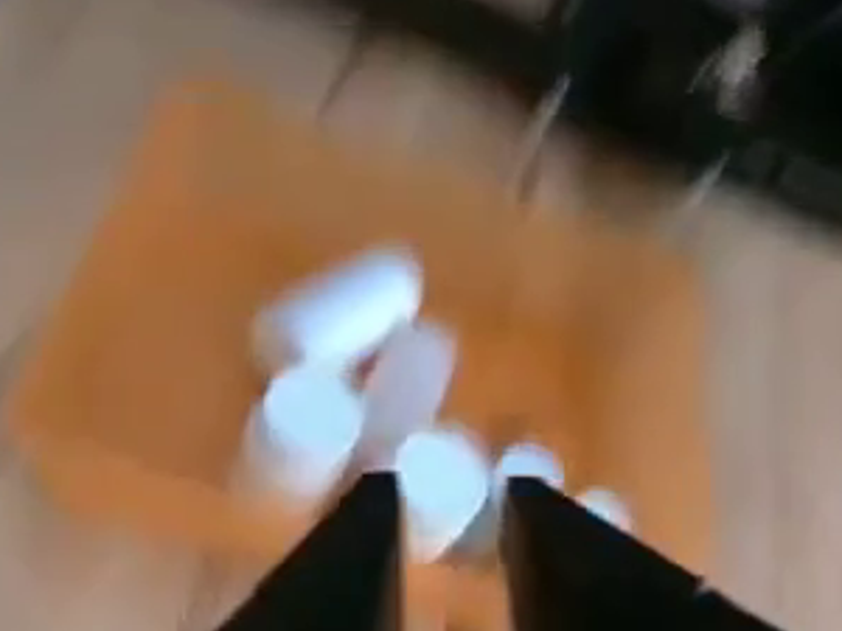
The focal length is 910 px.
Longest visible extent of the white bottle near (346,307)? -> 0.078 m.
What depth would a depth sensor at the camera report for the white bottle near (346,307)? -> 0.377 m.
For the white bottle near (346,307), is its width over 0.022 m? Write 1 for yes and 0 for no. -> 1
